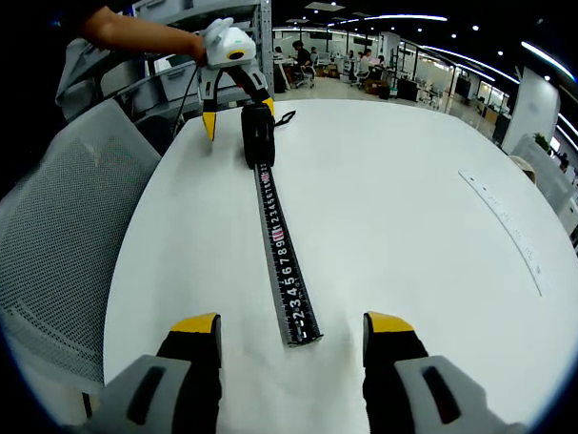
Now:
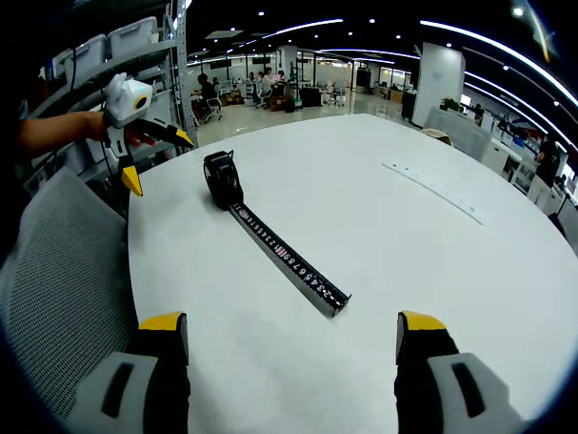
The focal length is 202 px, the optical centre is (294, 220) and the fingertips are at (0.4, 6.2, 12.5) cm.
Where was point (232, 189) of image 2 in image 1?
[262, 145]
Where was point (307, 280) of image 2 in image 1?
[284, 285]
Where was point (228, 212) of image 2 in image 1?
[252, 171]
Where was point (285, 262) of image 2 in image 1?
[274, 250]
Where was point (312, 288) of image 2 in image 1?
[284, 298]
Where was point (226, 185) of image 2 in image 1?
[255, 140]
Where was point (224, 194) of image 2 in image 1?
[252, 149]
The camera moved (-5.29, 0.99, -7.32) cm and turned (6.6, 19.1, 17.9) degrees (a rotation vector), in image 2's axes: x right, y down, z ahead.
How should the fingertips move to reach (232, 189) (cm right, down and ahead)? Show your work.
Match in image 1: (262, 145)
Lens distortion: small
With the camera's turn undone = (262, 145) rotated by (-6.6, -19.1, -17.9) degrees = (168, 188)
Shift in x = 168 - 232 = -64 px
Pixels from centre = 168 - 294 = -126 px
Depth = (focal length · move right - pixels from centre · move ahead) / shift = (202 · (-5.29) - (-126) · (-7.32)) / (-64) = (-1068.58 - 922.32) / (-64) = -1990.9 / (-64) = 31.1 cm
Right of the camera ≈ -9.9 cm
Down from the camera ≈ -5.0 cm
Offset = (right, down, depth) - fingertips = (-9.9, -5.0, 31.1) - (0.4, 6.2, 12.5) = (-10.3, -11.2, 18.6) cm
Would closing now pinch that exact spot? no
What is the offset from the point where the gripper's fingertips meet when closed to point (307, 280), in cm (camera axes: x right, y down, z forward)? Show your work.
Match in image 1: (284, 285)
Lens distortion: small
With the camera's turn undone = (284, 285) rotated by (-6.6, -19.1, -17.9) degrees = (239, 327)
Shift in x = 239 - 307 = -68 px
Pixels from centre = 239 - 294 = -55 px
Depth = (focal length · move right - pixels from centre · move ahead) / shift = (202 · (-5.29) - (-55) · (-7.32)) / (-68) = (-1068.58 - 402.6) / (-68) = -1471.18 / (-68) = 21.6 cm
Right of the camera ≈ 1.4 cm
Down from the camera ≈ 6.6 cm
Offset = (right, down, depth) - fingertips = (1.4, 6.6, 21.6) - (0.4, 6.2, 12.5) = (1.0, 0.4, 9.1) cm
Would closing now pinch that exact spot? no
